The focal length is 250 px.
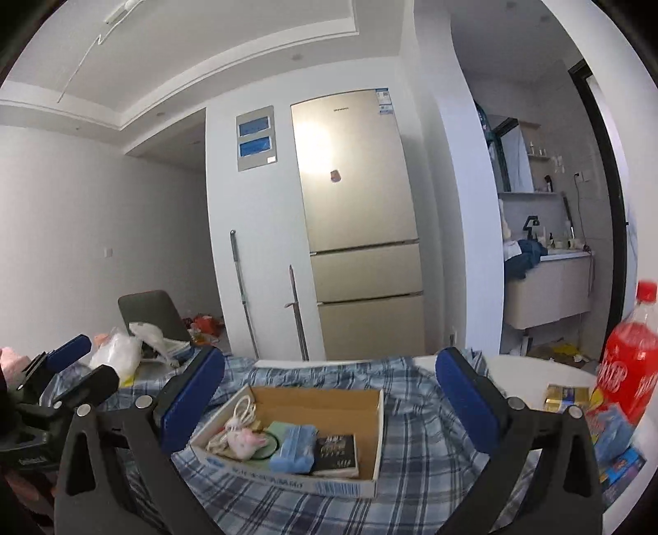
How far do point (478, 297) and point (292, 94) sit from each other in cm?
191.3

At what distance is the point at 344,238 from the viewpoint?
1184mm

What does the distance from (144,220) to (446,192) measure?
9.954 ft

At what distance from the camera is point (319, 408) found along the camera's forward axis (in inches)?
15.24

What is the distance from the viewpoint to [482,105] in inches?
52.27

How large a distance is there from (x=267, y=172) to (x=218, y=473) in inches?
71.43

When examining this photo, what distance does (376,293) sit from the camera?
3.904 feet

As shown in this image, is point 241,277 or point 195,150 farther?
point 195,150

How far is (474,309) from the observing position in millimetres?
1189

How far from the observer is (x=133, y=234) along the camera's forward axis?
2.184 metres

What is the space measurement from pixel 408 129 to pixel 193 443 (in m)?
1.933

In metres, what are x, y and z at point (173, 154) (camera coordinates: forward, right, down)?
(2.477, -1.934, -1.508)

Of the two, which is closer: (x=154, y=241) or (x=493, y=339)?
(x=493, y=339)

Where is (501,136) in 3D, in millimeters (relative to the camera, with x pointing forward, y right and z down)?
(1473, 1425, -1133)

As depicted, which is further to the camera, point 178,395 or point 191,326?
point 191,326

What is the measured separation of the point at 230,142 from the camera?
5.654 ft

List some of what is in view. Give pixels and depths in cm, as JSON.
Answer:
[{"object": "plaid cloth", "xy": [411, 432], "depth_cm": 29.7}]

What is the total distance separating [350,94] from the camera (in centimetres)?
106.1
